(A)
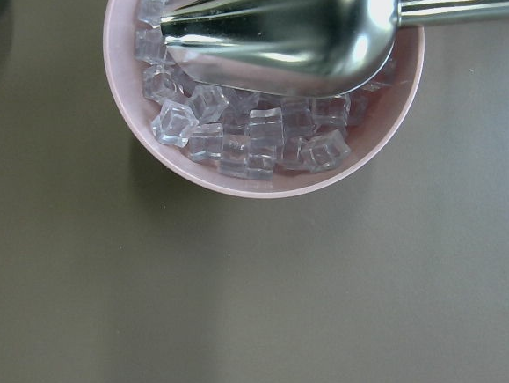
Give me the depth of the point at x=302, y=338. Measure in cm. 33.5 cm.
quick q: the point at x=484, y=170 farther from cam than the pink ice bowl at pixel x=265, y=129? Yes.
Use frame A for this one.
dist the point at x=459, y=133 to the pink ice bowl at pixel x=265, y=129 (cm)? 17.7 cm.
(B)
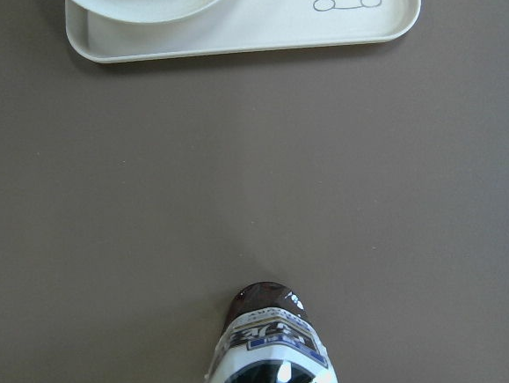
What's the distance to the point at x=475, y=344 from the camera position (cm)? 33.7 cm.
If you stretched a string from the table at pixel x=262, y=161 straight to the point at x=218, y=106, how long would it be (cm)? 6.2 cm.
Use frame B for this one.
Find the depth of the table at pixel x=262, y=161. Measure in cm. 35.1 cm.
